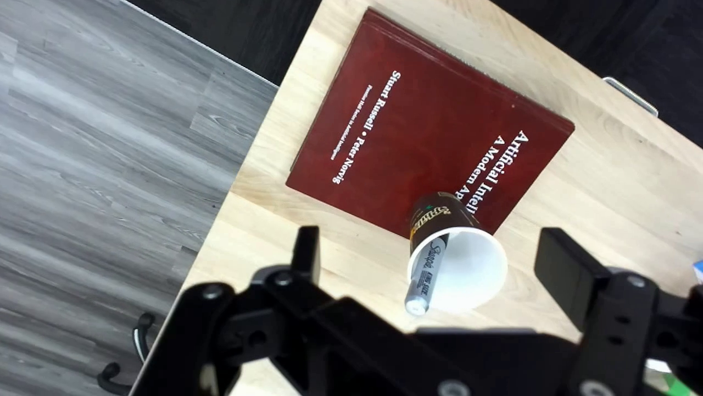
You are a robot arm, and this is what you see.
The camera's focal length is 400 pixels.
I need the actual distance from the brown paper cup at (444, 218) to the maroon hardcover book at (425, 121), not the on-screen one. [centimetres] Roughly 10.5 cm
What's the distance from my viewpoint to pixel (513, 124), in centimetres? Roughly 41.0 cm
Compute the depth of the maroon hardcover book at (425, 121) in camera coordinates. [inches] Roughly 16.1 in
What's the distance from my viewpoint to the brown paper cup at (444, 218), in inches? Roughly 14.6 in
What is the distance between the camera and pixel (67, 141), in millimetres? Roughly 1378 mm
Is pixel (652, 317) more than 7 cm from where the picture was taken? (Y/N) Y
